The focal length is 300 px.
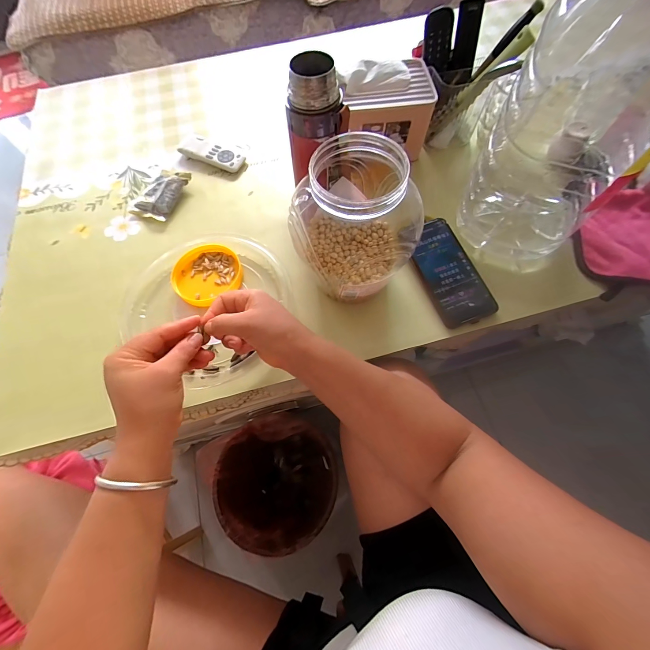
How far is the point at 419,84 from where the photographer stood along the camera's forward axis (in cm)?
47.2

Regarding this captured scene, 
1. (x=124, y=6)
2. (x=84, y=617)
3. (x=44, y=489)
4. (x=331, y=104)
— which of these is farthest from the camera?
(x=124, y=6)

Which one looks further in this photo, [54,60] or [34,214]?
[54,60]

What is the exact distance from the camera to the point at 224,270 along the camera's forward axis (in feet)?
1.498

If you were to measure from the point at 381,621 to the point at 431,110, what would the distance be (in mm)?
641

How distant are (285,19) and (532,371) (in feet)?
4.419

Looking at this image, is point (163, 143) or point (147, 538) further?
point (163, 143)

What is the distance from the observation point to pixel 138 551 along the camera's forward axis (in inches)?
10.01

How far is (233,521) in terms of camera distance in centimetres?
54.0

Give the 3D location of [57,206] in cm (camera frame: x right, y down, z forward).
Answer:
(-46.8, -20.8, 53.1)

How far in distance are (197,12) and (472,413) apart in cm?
146.5

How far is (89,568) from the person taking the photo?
0.228 metres

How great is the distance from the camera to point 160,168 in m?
0.559

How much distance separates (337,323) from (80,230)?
0.459 m

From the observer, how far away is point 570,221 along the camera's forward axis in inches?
16.89

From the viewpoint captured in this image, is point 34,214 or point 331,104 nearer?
point 331,104

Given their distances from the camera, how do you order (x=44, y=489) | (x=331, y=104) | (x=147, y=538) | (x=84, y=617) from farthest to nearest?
(x=44, y=489) → (x=331, y=104) → (x=147, y=538) → (x=84, y=617)

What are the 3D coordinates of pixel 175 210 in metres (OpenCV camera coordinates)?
(-0.251, -0.192, 0.510)

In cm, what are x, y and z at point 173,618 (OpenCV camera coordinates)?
(-19.1, 37.1, 38.5)

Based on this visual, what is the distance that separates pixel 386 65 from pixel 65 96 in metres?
0.691

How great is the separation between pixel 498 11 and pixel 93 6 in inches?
45.08

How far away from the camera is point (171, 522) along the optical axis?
738 millimetres

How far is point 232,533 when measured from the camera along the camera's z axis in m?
0.528
